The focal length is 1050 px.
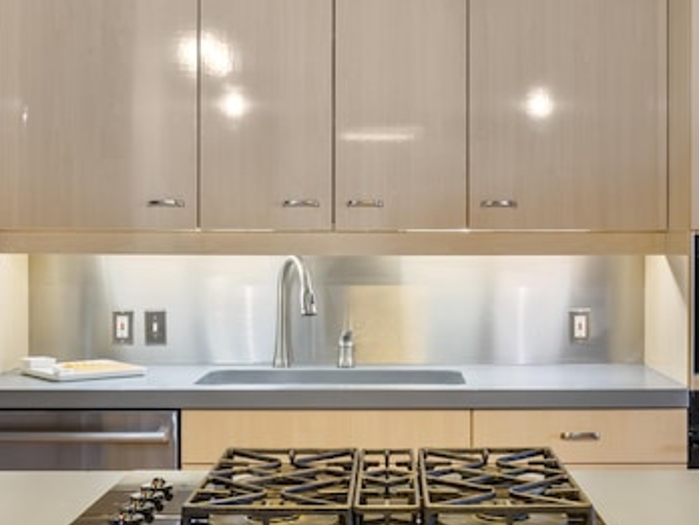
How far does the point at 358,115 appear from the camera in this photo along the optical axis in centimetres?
318

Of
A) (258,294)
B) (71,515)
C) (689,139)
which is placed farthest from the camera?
(258,294)

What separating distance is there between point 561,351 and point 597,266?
0.31m

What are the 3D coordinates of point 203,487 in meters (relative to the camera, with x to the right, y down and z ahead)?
(-0.21, 0.33, 1.56)

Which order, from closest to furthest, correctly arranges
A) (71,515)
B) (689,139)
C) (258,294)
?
(71,515) < (689,139) < (258,294)

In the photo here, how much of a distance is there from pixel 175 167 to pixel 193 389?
0.69 metres

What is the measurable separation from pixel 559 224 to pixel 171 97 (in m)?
1.23

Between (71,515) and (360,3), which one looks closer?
(71,515)

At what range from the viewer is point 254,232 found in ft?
10.6

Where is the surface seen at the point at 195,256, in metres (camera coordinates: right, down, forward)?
(-0.52, -0.02, 3.58)

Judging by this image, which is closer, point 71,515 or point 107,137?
point 71,515

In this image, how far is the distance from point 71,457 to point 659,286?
1848 millimetres

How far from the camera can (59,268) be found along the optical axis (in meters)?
3.60

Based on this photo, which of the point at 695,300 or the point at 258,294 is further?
the point at 258,294

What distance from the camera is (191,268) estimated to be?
11.8ft

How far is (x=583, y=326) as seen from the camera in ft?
11.6

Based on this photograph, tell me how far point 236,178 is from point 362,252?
444 millimetres

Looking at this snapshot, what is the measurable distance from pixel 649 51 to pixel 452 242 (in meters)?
0.83

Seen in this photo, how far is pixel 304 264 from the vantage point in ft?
11.7

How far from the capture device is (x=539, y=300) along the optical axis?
11.6 feet

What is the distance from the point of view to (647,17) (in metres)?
3.13

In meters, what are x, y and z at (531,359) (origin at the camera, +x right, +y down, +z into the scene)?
(0.62, 0.33, 3.55)

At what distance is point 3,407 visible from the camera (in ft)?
9.75
